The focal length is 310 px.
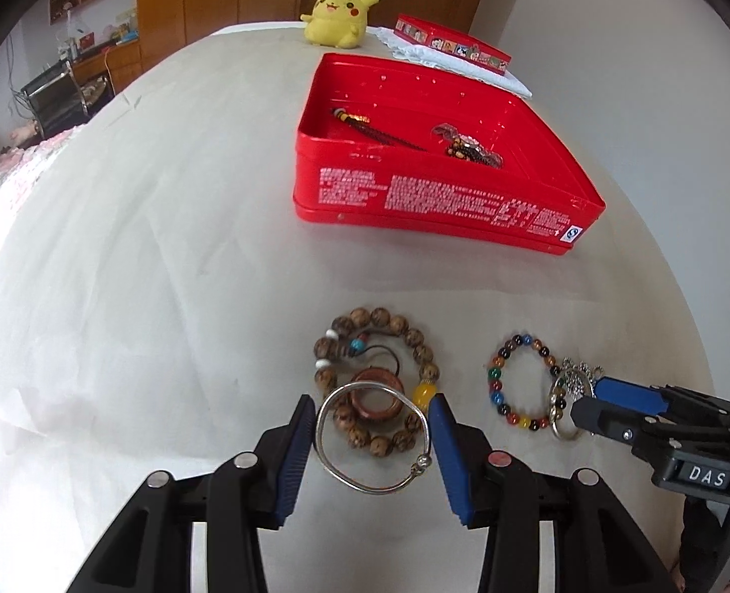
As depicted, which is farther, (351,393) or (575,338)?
(575,338)

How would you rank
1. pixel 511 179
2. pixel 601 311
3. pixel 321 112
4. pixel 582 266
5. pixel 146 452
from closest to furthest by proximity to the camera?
pixel 146 452, pixel 511 179, pixel 601 311, pixel 582 266, pixel 321 112

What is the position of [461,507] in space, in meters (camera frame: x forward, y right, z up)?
(0.064, 0.025, -0.055)

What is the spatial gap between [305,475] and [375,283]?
0.117 m

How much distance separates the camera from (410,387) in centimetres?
15.8

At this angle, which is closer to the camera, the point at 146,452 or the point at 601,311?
the point at 146,452

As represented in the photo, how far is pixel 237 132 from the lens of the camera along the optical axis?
261mm

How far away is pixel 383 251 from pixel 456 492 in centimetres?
15.9

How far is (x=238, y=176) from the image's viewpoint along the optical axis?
0.739 feet

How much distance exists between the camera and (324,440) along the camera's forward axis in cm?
13.7

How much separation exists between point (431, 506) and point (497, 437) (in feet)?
0.182

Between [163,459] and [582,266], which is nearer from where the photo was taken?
[163,459]

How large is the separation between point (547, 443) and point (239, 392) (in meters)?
0.183

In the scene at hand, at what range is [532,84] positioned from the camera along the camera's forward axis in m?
1.136

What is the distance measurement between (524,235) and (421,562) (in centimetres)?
23.8

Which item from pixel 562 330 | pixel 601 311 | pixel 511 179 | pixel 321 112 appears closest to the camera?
pixel 511 179

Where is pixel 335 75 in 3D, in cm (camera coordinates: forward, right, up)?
(29.4, -3.6, 26.2)

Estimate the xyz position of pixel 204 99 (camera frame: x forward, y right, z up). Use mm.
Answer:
(302, -209, 263)

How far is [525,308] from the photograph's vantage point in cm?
20.1

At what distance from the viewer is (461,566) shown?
107mm

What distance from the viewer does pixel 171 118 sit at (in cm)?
27.3

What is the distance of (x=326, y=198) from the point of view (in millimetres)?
192

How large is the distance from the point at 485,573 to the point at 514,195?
21.2 centimetres
